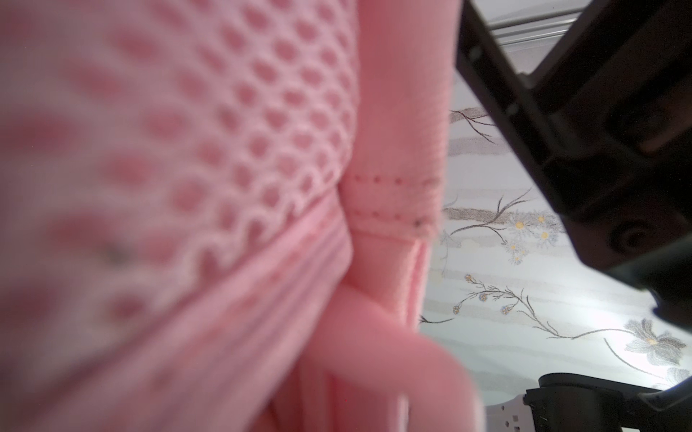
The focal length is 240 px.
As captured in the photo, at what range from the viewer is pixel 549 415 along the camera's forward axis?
0.268 meters

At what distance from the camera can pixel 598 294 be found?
0.592 meters

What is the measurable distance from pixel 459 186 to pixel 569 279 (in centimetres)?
34.3

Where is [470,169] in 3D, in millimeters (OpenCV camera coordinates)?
(327, -113, 662)

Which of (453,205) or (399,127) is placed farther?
(453,205)

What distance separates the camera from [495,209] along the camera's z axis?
65.3 centimetres

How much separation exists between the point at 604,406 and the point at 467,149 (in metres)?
0.539

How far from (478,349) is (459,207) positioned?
0.396m

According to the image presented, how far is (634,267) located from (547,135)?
3.7 centimetres

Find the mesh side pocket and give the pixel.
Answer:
[232, 142]

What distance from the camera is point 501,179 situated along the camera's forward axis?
2.097ft

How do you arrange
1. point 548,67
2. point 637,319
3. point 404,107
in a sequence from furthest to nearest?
point 637,319, point 548,67, point 404,107

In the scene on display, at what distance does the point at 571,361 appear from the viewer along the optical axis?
2.056 feet

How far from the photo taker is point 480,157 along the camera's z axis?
2.133 feet

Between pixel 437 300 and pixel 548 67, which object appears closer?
pixel 548 67

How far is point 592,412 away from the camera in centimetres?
25.5

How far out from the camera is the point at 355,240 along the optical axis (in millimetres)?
60

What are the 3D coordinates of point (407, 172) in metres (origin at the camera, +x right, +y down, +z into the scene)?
(0.013, -0.009, 0.057)
